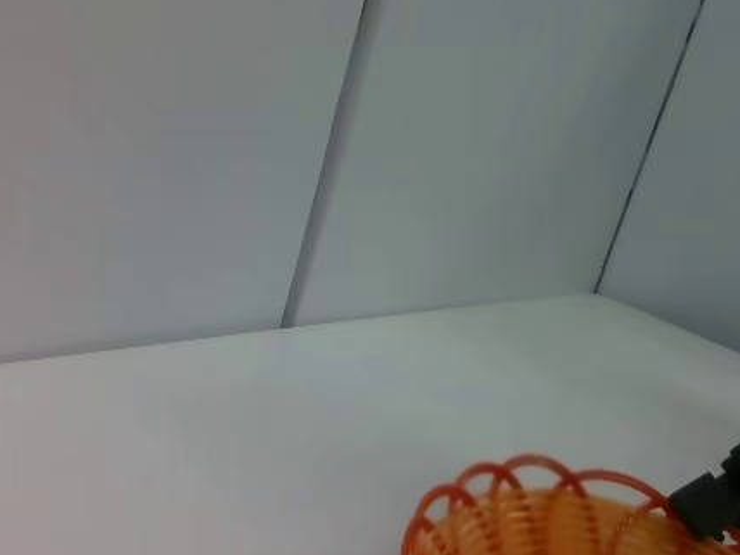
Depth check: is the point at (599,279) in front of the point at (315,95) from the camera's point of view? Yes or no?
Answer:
no
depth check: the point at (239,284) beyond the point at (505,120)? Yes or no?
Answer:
no
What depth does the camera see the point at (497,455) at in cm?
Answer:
approximately 51.9cm
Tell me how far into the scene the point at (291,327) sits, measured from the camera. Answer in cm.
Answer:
approximately 61.5cm
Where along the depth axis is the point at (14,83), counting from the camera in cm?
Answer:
approximately 41.5cm
